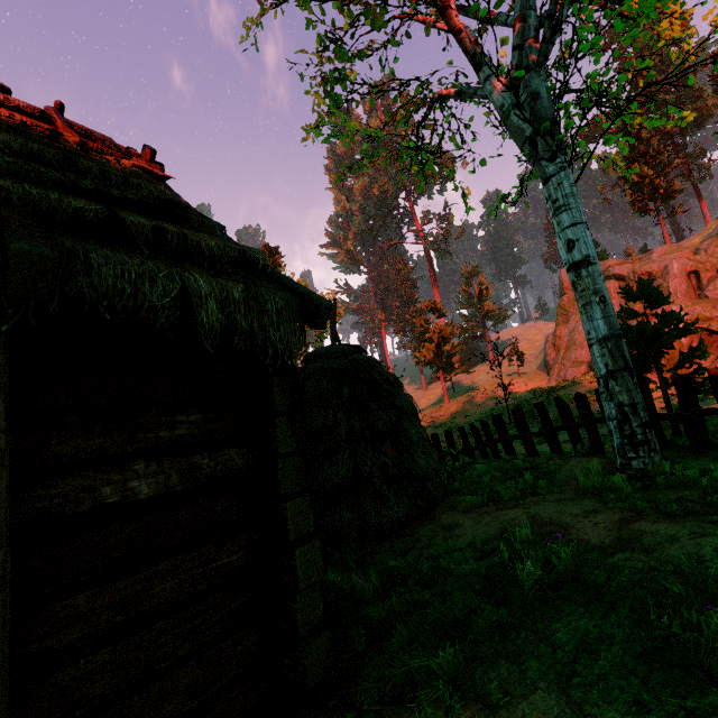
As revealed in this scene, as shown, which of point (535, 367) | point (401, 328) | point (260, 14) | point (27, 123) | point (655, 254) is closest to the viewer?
point (27, 123)

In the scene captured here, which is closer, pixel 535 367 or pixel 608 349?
pixel 608 349

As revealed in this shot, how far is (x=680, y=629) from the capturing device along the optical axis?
2.20m

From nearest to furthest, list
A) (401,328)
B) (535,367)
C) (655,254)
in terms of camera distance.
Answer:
(655,254), (535,367), (401,328)

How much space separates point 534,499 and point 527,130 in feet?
21.7

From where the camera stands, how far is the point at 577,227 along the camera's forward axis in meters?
6.54

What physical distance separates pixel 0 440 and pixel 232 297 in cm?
169

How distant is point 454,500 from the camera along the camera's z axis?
546 cm

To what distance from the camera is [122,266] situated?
2.44 metres

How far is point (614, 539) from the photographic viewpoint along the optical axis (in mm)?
3387

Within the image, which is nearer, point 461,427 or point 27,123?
point 27,123

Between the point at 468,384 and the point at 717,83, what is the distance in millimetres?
38807

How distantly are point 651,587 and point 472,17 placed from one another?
38.1ft

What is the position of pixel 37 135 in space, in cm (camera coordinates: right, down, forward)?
(-375, -261, 419)

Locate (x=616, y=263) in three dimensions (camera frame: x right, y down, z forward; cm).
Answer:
(2555, -952, 3562)

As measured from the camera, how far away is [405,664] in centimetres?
293

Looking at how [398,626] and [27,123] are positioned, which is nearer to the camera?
[398,626]

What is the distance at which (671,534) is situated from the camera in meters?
3.20

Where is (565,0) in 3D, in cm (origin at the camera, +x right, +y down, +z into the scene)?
(305, -528, 529)

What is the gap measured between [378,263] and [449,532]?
68.8 metres

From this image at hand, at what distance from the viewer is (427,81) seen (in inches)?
393

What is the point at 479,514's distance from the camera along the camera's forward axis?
185 inches

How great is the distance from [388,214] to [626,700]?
74.5m
